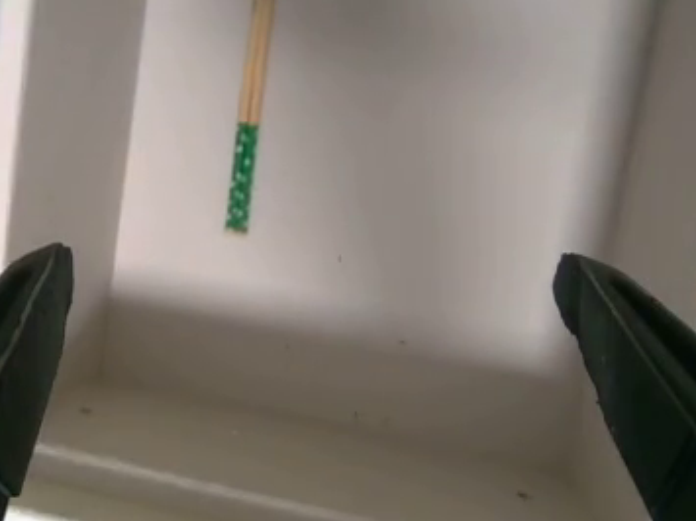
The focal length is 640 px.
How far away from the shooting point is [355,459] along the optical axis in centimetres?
38.1

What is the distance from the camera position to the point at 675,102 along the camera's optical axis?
1.200ft

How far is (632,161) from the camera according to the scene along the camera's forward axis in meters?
0.41

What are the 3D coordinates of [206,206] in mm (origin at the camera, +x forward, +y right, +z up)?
(443, -99, 38)

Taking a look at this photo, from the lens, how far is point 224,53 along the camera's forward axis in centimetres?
43.6

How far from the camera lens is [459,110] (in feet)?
1.45

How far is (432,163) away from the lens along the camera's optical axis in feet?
1.46

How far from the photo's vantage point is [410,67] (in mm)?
439

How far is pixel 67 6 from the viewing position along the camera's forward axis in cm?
32.7

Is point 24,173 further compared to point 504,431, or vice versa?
point 504,431

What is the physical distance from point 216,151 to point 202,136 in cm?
1.4

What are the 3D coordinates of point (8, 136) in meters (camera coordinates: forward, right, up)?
(0.295, -0.164, 0.061)

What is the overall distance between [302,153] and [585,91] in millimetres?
186

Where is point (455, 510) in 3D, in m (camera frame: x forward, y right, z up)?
(0.337, 0.055, -0.130)

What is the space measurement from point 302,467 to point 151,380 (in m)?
0.14

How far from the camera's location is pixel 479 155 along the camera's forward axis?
0.44 m

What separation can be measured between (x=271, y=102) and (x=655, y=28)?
23.8cm

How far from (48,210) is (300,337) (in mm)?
188

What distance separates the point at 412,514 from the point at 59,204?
25.2 centimetres

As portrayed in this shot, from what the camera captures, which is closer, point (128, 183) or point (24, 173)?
point (24, 173)
